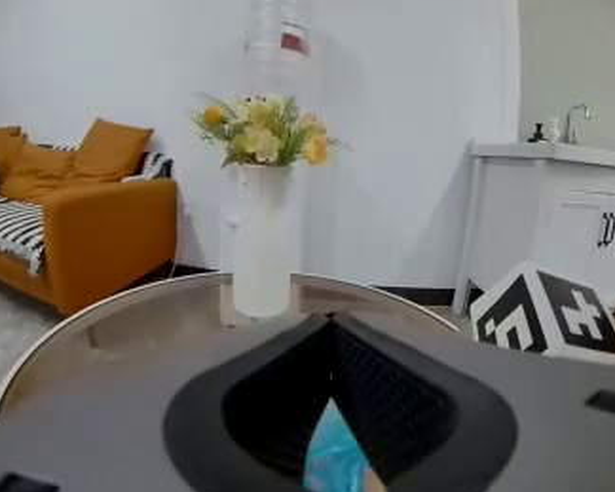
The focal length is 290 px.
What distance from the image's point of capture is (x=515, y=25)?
913mm

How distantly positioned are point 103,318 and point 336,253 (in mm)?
1058

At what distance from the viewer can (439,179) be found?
120.7cm

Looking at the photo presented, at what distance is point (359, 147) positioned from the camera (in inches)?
47.22

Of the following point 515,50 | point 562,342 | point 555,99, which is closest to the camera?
point 562,342

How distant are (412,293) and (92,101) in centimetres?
201.5

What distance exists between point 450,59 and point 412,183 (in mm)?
613

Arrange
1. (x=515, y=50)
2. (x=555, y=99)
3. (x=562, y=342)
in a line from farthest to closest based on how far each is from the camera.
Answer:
(x=555, y=99)
(x=515, y=50)
(x=562, y=342)

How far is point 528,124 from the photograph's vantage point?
113.9 cm

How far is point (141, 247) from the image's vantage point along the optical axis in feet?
3.841

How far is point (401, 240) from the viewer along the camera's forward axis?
1316mm

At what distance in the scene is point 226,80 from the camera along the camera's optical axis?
116.7 centimetres

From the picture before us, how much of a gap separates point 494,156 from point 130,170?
63.60 inches

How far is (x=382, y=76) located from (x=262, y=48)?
1.820 feet

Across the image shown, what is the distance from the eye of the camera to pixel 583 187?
27.51 inches

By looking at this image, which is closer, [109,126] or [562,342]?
[562,342]

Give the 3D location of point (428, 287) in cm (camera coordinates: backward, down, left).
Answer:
(-137.9, 22.4, -58.7)

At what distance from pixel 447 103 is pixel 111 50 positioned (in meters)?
1.808

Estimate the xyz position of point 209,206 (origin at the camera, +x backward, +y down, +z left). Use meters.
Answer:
(-1.371, -0.182, 0.480)

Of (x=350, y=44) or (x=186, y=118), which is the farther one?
(x=186, y=118)

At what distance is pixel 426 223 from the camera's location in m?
1.278

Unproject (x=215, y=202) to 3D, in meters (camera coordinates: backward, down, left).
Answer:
(-1.361, -0.200, 0.449)
